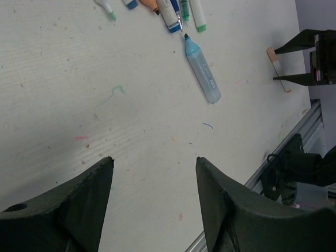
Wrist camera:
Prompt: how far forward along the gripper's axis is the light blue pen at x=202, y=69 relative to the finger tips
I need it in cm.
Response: roughly 17.4cm

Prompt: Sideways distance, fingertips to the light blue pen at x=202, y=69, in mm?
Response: 55mm right

